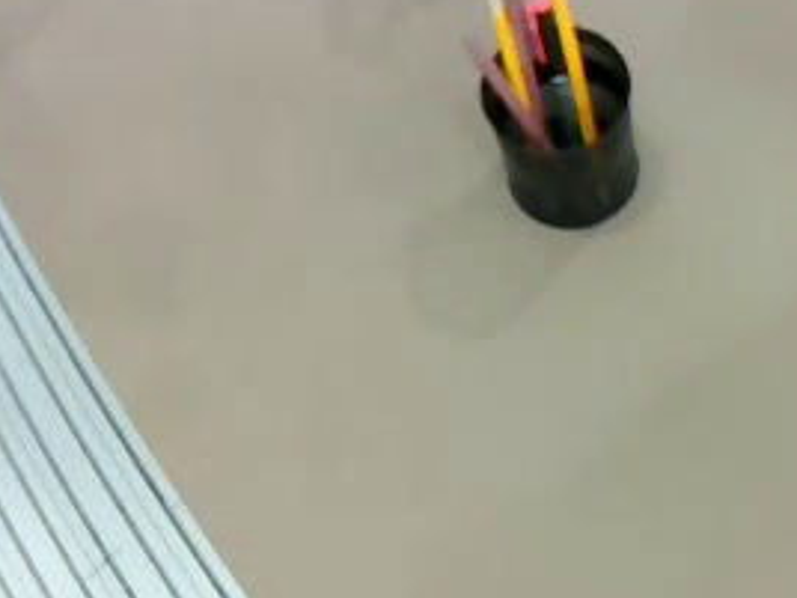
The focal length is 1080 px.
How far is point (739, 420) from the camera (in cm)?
60.6
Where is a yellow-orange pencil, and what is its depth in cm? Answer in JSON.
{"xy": [587, 123], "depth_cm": 61.0}
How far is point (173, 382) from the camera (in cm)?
65.5
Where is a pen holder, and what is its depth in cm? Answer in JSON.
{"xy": [575, 182], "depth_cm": 60.0}
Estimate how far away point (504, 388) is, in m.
0.628
